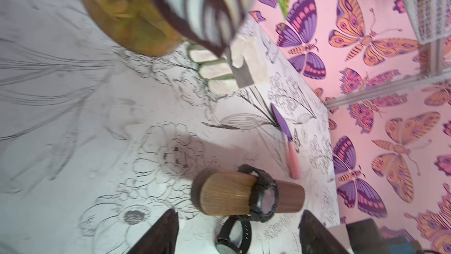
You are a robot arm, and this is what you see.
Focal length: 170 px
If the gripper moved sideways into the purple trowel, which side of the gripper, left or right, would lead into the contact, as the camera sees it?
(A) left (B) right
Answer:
(B) right
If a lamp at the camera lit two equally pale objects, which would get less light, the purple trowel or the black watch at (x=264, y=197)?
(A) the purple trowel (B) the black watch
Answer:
(A) the purple trowel
